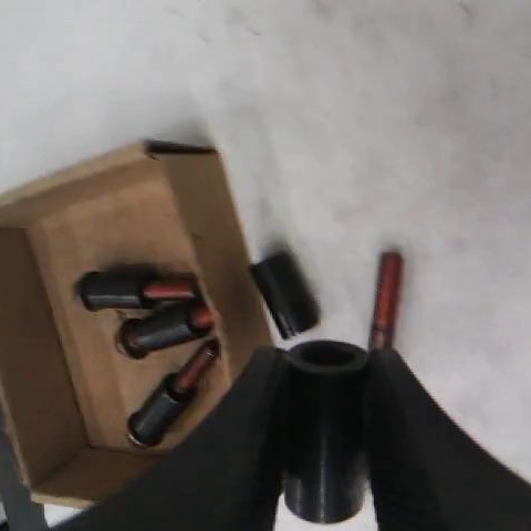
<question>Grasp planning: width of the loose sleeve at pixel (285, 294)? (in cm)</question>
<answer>It's about 1.9 centimeters across.</answer>
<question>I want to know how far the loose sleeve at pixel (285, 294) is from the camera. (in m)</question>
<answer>Maybe 0.224 meters.</answer>
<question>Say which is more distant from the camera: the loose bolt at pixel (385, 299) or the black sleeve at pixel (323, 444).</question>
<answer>I'd go with the loose bolt.</answer>
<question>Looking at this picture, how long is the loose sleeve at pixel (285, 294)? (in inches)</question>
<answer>Somewhere around 1.3 inches.</answer>
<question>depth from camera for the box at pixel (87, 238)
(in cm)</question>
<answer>29.0 centimeters from the camera.</answer>
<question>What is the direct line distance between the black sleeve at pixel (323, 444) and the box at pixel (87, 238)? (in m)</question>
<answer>That's roughly 0.223 meters.</answer>
